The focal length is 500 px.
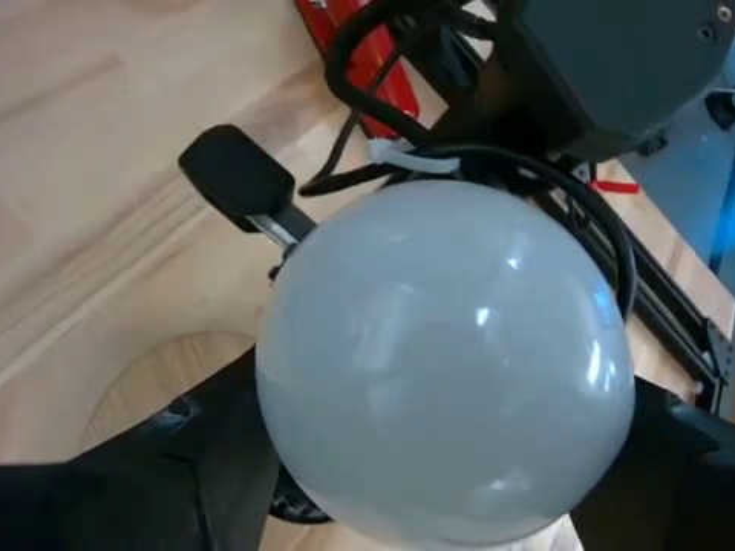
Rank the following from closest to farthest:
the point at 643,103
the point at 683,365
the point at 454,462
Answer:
the point at 454,462 → the point at 643,103 → the point at 683,365

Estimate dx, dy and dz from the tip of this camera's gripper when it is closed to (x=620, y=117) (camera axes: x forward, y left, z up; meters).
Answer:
(0.026, -0.057, 0.061)

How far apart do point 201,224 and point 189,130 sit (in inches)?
2.86

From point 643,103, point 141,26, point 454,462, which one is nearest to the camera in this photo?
point 454,462

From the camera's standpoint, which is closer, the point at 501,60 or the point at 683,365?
the point at 501,60

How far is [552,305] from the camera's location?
2.78 inches

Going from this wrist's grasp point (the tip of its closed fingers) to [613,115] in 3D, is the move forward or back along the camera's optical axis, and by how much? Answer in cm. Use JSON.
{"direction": "forward", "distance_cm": 2.6}

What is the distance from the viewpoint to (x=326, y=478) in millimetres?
74

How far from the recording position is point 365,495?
0.238 ft

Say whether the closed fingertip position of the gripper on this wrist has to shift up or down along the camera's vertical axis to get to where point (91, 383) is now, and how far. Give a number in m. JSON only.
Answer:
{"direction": "down", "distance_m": 0.046}

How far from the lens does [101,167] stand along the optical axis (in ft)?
1.079

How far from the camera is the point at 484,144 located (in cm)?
18.2

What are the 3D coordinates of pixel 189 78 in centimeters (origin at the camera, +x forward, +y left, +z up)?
(37.7, 13.5, 14.9)

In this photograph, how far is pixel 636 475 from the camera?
7.1 centimetres

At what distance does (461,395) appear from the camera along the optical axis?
0.222 feet

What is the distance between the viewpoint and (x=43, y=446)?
27.4cm

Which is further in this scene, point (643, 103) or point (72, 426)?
point (72, 426)

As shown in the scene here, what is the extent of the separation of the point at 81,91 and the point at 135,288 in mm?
141

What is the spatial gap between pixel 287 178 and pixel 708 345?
0.624 meters

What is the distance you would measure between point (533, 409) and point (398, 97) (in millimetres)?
408

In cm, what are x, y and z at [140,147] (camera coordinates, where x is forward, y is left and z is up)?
(34.5, 15.7, 8.8)

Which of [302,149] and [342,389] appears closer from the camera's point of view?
[342,389]

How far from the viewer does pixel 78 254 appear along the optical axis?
0.308 meters

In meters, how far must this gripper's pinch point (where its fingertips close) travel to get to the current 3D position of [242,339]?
0.256

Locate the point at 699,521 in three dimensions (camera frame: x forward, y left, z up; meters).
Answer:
(0.060, -0.040, -0.030)

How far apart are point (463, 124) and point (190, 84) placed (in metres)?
0.267
